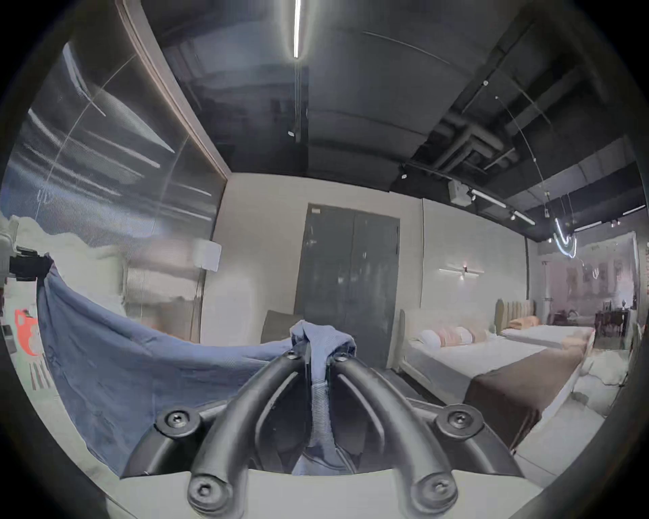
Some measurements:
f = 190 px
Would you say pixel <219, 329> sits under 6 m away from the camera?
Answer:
Yes.
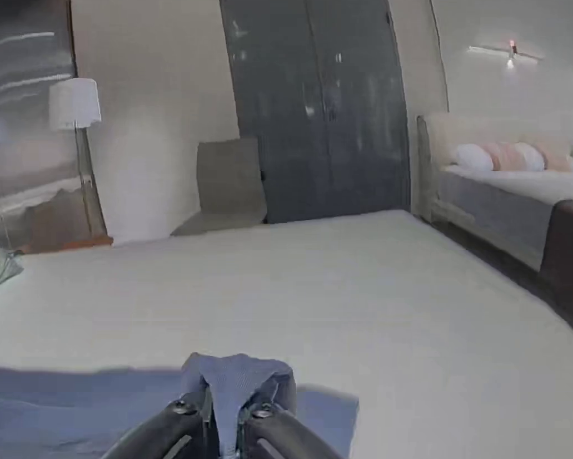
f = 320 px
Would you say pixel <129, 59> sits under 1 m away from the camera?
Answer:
No.
